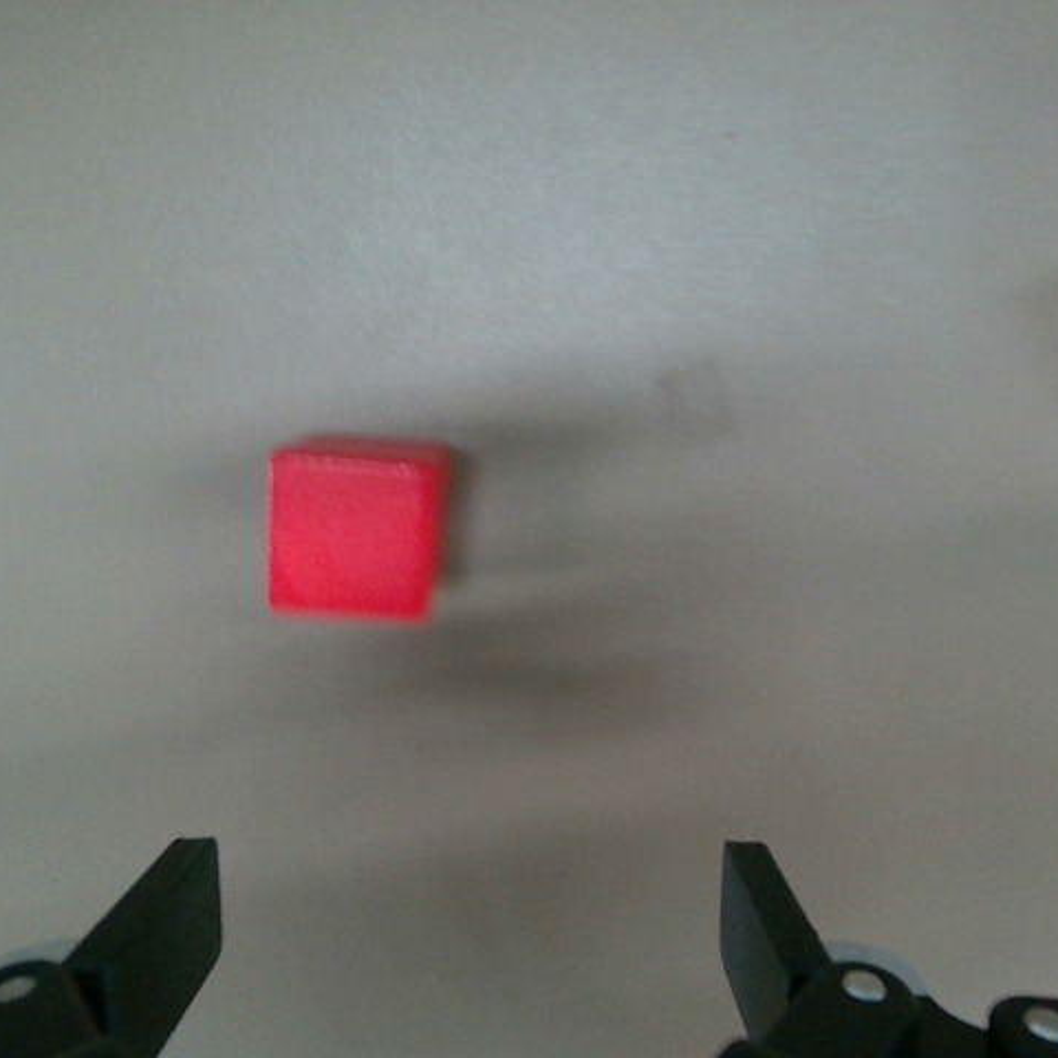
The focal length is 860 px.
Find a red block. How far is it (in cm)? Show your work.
Pixel: (355, 505)
Edges: (267, 519), (441, 532)
Size in the image = sqrt((441 - 267)^2 + (532 - 519)^2) = 174 px
Physical size ≈ 5.2 cm
Depth = focal length * physical size / size in the image = 860 * 5.2 / 174 = 25.7 cm
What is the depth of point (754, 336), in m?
0.29
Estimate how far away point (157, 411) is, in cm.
29.8
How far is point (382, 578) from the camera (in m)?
0.26
